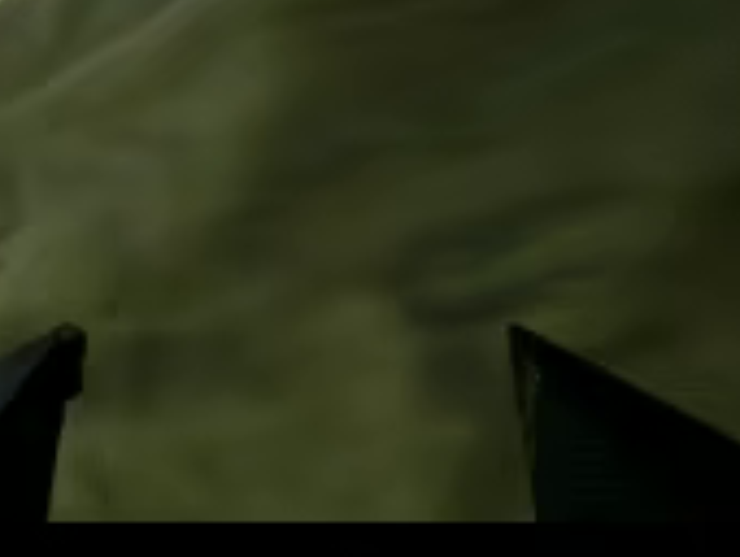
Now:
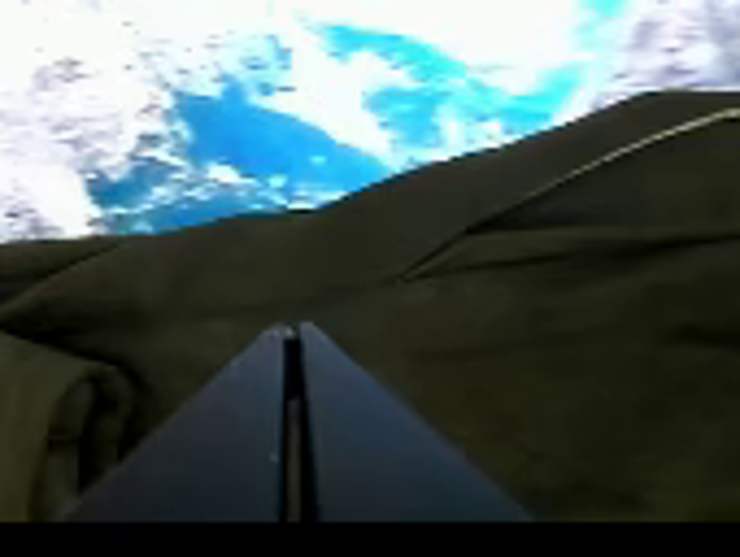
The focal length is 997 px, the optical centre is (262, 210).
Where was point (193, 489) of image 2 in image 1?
on the gripper
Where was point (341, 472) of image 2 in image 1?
on the gripper
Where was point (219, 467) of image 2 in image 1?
on the gripper
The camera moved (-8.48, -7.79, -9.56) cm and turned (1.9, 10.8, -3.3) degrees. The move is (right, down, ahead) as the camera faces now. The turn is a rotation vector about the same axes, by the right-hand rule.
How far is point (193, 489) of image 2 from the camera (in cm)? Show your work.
Same point in image 1: it moves with the camera, so can't triangulate
Estimated depth ≈ 10.8 cm
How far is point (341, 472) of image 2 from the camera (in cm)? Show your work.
Same point in image 1: it moves with the camera, so can't triangulate
Estimated depth ≈ 11.7 cm
